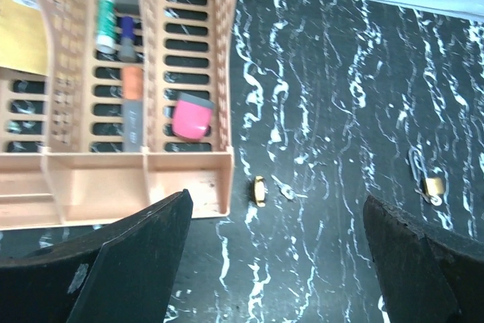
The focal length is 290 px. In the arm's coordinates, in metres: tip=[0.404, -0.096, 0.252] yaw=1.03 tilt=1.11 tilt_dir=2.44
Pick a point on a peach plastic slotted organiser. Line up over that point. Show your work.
Peach plastic slotted organiser: pixel (70, 185)
Spot straight below the gripper: (225, 214)
Error right in the image: about -0.160 m
Error up in the image: about 0.027 m
Image right, in the arm's axes = (cos(yaw), sin(yaw)) = (cos(1.03), sin(1.03)) = (0.515, 0.857)
Image up, in the arm's axes = (-sin(yaw), cos(yaw)) = (-0.857, 0.515)
Move = error right * image right + error up * image up = -0.160 * (0.515, 0.857) + 0.027 * (-0.857, 0.515) = (-0.106, -0.123) m
Target = tip + move = (0.404, -0.096) + (-0.106, -0.123) = (0.298, -0.219) m
Length of the move = sqrt((-0.106)^2 + (-0.123)^2) = 0.162 m
Lined up to begin with (within 0.02 m)? 0.162 >= 0.02, so no
